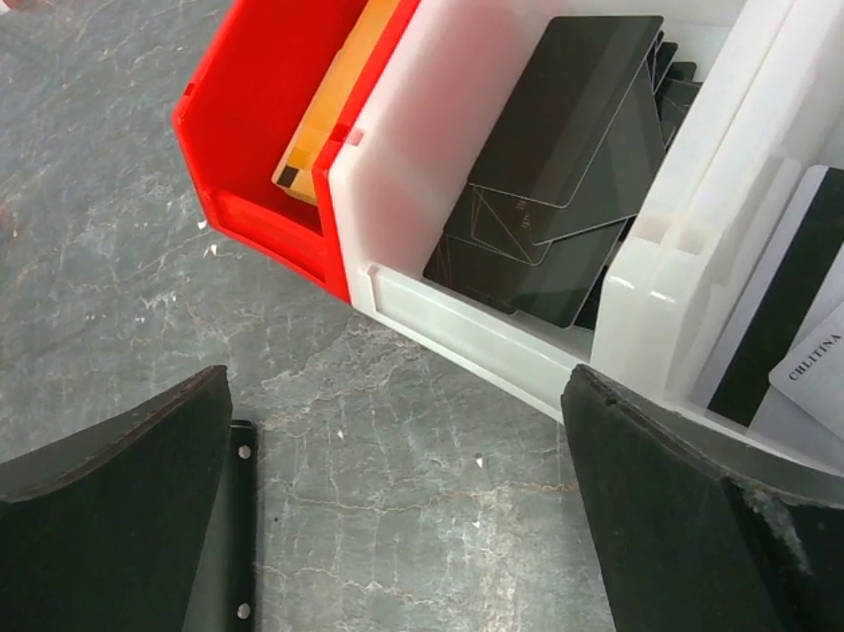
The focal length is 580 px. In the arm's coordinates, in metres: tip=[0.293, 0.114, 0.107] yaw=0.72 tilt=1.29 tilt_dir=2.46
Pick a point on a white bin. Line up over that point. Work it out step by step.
White bin: pixel (407, 156)
Going straight down, the gripper lands at: (527, 428)
Gap right in the image ≈ -0.019 m
Gap up in the image ≈ 0.098 m
Image right, in the arm's axes = (cos(yaw), sin(yaw)) = (cos(0.72), sin(0.72)) = (0.752, 0.659)
Image up, in the arm's axes = (-sin(yaw), cos(yaw)) = (-0.659, 0.752)
Move = gap right × image right + gap up × image up = -0.019 × (0.752, 0.659) + 0.098 × (-0.659, 0.752) = (-0.079, 0.061) m
Goal = tip + move = (0.293, 0.114) + (-0.079, 0.061) = (0.214, 0.175) m
Length of the move = √((-0.079)² + 0.061²) = 0.100 m
Lined up to begin with (within 0.02 m)? 0.100 ≥ 0.02, so no
